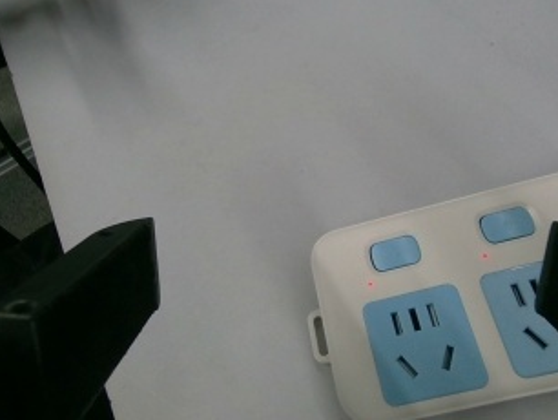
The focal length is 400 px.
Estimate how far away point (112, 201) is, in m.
0.226
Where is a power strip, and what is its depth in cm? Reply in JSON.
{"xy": [438, 344], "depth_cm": 13.3}
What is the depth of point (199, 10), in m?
0.283
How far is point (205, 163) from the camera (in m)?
0.223
